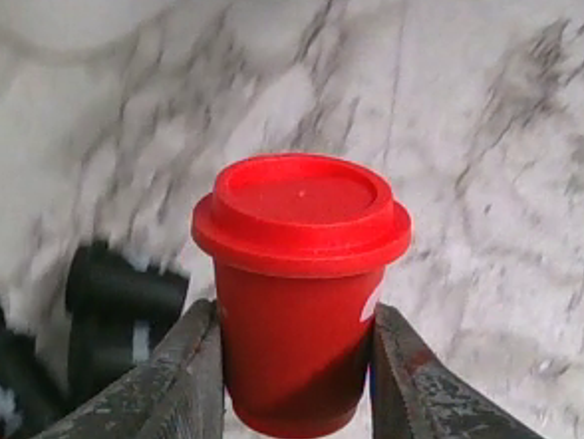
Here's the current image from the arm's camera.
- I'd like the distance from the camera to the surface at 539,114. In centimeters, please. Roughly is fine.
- around 38 centimeters
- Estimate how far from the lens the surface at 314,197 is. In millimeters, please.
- around 129 millimeters
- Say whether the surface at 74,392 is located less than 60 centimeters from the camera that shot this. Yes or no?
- yes
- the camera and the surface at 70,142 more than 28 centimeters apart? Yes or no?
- yes
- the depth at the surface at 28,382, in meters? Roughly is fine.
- around 0.27 meters
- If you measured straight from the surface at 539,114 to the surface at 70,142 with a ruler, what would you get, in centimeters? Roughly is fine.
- around 22 centimeters
